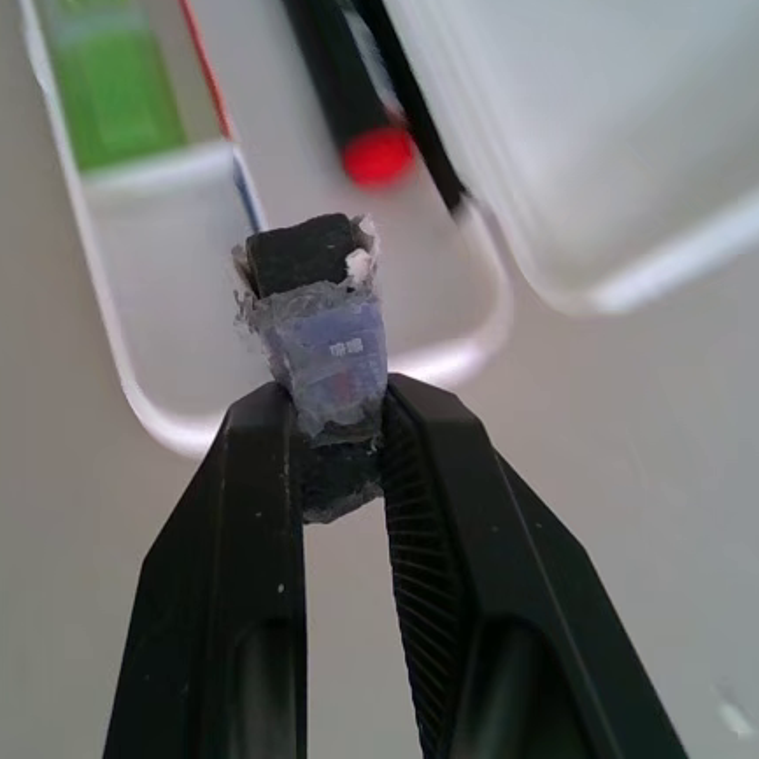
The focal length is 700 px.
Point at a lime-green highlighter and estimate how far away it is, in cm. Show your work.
Pixel: (107, 62)
Edges: (50, 45), (145, 22)
Size in the image = sqrt((145 - 50)^2 + (45 - 22)^2) = 98 px
Real size ≈ 2.5 cm
Depth = focal length * real size / size in the image = 700 * 2.5 / 98 = 17.9 cm
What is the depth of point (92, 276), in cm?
17.0
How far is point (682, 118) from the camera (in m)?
0.113
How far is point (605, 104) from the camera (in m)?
0.128
